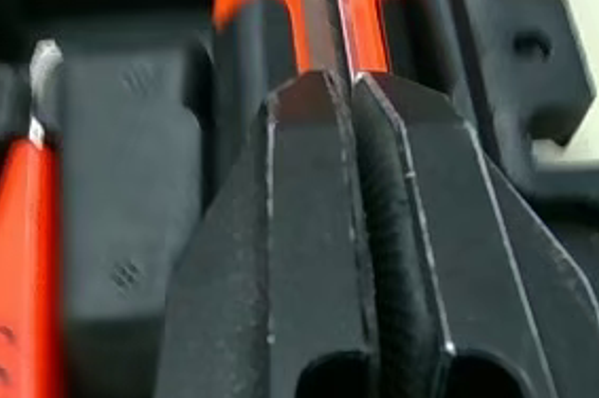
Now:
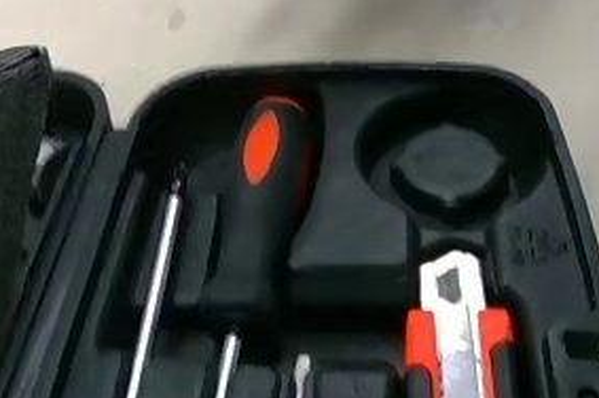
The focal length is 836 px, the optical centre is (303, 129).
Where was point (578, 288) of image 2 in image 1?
out of view
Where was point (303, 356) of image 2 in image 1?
[45, 43]
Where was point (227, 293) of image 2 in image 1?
out of view
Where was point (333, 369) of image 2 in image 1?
[92, 54]
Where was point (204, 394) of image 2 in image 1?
out of view
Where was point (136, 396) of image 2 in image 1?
out of view
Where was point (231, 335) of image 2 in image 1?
out of view
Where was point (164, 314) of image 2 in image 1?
out of view
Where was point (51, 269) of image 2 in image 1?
out of view
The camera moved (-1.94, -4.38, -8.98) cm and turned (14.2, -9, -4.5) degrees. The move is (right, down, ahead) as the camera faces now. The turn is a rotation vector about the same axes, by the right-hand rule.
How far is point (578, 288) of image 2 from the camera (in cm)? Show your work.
Same point in image 1: out of view, so can't triangulate
Depth ≈ 22.1 cm
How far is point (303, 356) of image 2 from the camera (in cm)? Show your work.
Same point in image 1: (45, 43)
Lens distortion: small
Corrected for the turn = (45, 43) rotated by (-14.2, 9, 4.5) degrees = (182, 237)
Disparity in x = 182 − 303 = -121 px
Pixels from centre = 182 − 303 = -121 px
Depth = (focal length × move right − pixels from centre × move ahead) ÷ disparity = (836 × (-1.94) − (-121) × (-8.98)) ÷ (-121) = (-1621.84 − 1086.58) ÷ (-121) = -2708.42 ÷ (-121) = 22.4 cm
